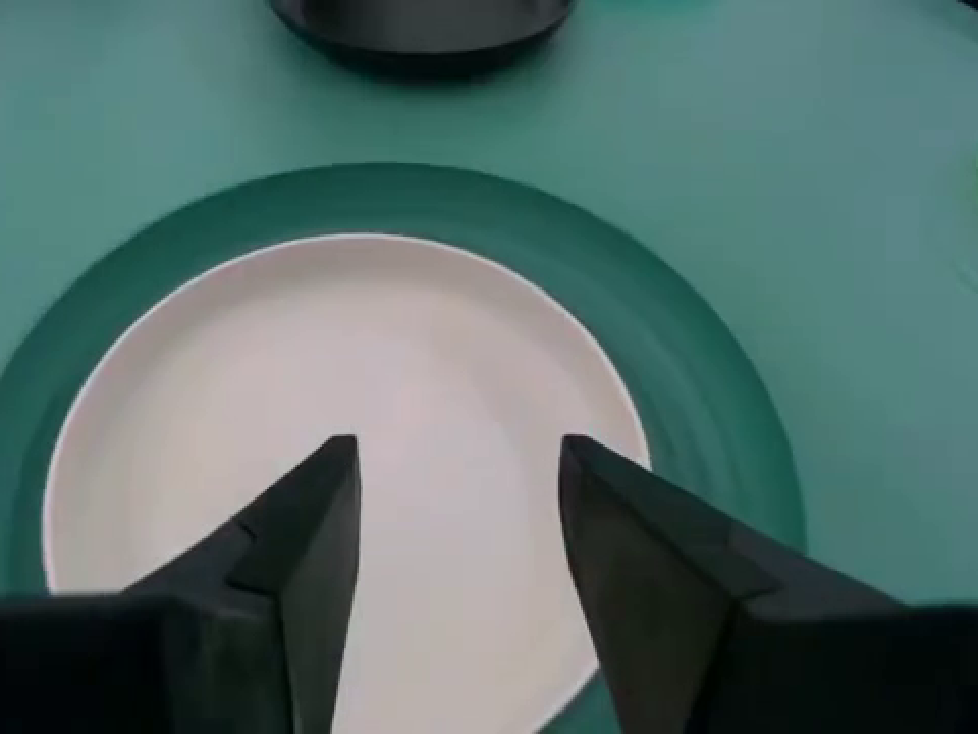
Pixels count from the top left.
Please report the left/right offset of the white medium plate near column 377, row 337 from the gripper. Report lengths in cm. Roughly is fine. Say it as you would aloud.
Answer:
Left: two centimetres
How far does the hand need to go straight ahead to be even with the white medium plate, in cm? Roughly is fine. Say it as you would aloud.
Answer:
Fifteen centimetres
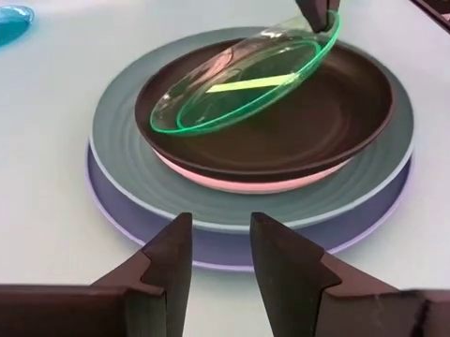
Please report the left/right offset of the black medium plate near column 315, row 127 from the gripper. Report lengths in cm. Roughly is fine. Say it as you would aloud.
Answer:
Right: eight centimetres
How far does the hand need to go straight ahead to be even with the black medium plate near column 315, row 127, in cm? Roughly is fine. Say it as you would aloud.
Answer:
Fourteen centimetres
